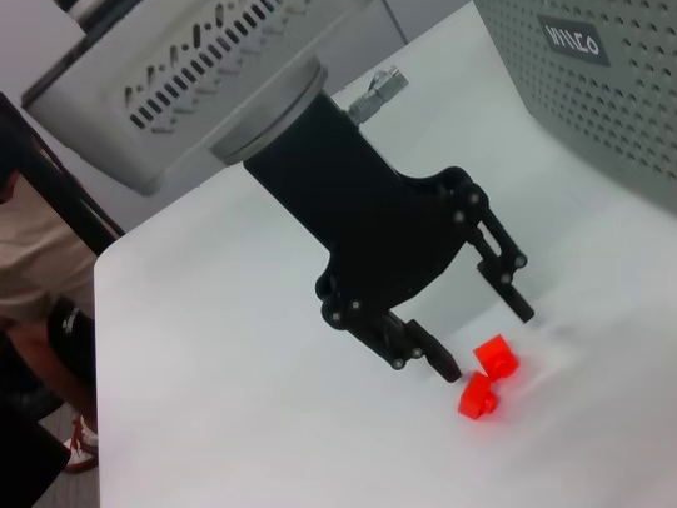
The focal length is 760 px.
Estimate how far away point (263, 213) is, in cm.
62.3
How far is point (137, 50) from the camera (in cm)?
21.0
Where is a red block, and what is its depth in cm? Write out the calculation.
Position in the image: (496, 357)
Edges: (486, 343), (508, 375)
Apparent size = √((508 − 486)² + (375 − 343)²) = 39 px
Actual size ≈ 1.8 cm
Depth = focal length × actual size ÷ apparent size = 760 × 1.8 ÷ 39 = 35.1 cm
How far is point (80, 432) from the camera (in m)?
1.769
